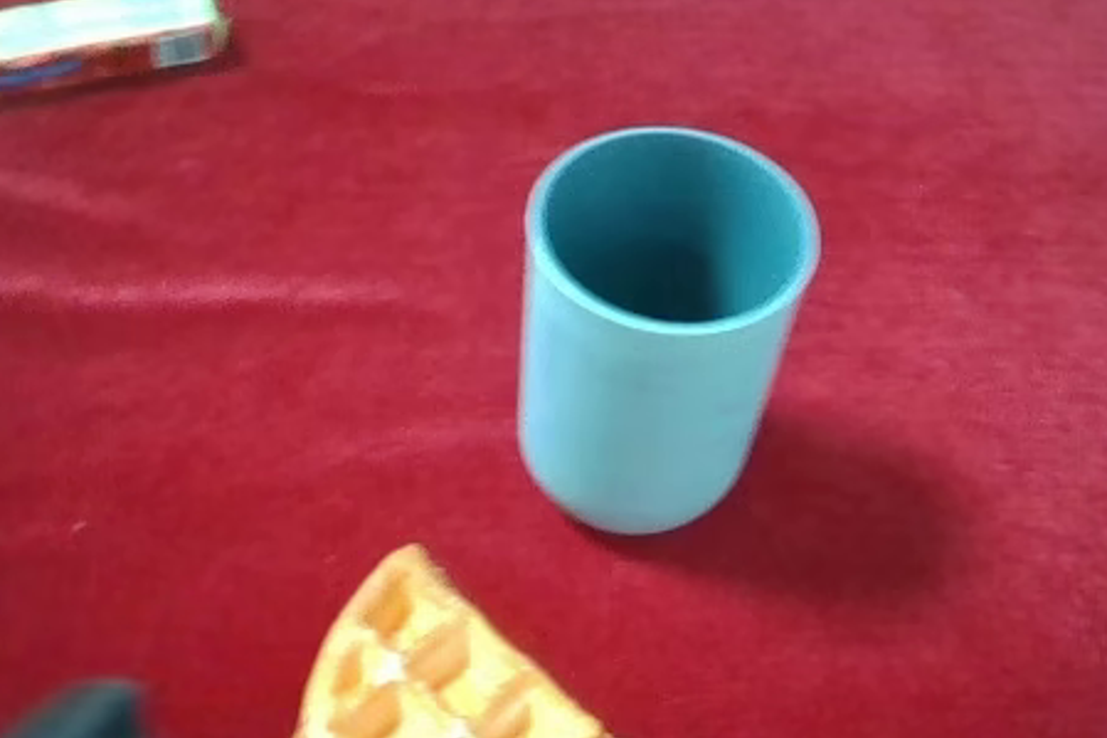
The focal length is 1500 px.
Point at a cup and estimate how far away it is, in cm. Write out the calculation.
Location: (674, 243)
Edge pixels: (660, 528), (675, 129)
Size in pixels = sqrt((675 - 660)^2 + (528 - 129)^2) = 399 px
Actual size: about 11.3 cm
Depth = focal length * actual size / size in pixels = 1500 * 11.3 / 399 = 42.5 cm
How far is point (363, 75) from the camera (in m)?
0.557
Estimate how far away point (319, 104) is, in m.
0.544
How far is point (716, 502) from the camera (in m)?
0.443
